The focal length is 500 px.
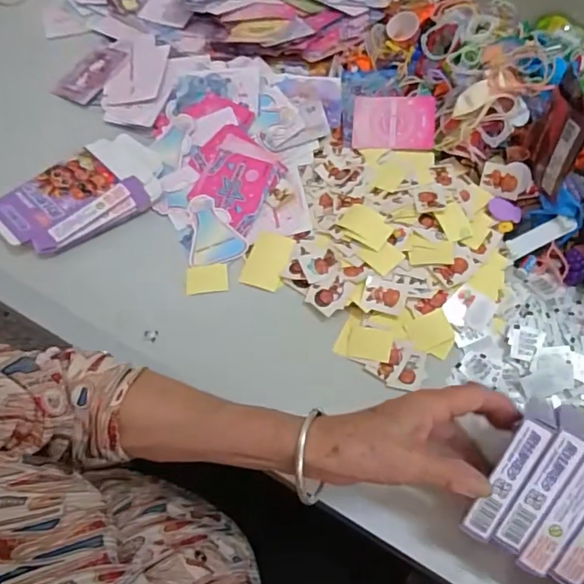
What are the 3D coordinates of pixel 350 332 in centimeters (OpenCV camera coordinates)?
(5.8, 3.9, 45.7)

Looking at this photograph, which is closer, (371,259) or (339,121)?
(371,259)

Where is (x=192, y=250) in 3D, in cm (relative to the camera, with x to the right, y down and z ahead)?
(-9.4, -3.8, 52.2)

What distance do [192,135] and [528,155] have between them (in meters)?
0.351

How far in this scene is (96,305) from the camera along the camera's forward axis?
1.651 feet

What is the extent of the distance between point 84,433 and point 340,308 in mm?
231

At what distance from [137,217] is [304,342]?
0.725ft

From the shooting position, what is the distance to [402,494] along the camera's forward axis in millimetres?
388

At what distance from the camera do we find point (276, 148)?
56.5 centimetres

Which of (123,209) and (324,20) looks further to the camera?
(324,20)

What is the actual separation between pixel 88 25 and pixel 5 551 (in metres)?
0.654

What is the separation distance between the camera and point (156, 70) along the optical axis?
62.9 cm

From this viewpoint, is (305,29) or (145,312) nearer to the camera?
(145,312)

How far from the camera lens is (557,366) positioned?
1.343 feet

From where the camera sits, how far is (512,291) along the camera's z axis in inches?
18.05

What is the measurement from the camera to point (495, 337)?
43.9cm

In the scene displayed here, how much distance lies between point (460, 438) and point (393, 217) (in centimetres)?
22.8

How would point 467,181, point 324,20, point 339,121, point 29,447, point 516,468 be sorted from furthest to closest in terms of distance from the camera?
1. point 324,20
2. point 339,121
3. point 467,181
4. point 29,447
5. point 516,468

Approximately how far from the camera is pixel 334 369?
0.448 meters

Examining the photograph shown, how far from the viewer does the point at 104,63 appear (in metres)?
0.655

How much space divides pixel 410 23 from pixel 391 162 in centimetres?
18.6

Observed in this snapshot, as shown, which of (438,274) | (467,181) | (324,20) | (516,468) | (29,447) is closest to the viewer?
(516,468)

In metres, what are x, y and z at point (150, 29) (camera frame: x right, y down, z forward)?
(-0.164, -0.315, 0.678)
